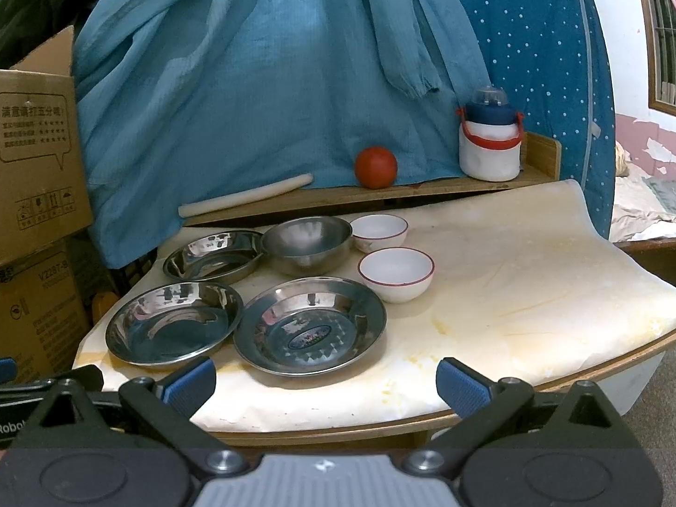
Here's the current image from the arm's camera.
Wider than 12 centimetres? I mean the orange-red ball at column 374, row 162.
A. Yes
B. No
B
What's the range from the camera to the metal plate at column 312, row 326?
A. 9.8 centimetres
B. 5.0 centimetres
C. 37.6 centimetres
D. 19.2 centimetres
C
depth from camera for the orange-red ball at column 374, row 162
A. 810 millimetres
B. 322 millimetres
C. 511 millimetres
C
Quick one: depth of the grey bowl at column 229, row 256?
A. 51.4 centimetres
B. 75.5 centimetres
A
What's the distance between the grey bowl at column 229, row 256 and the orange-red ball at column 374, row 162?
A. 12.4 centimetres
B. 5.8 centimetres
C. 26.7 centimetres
C
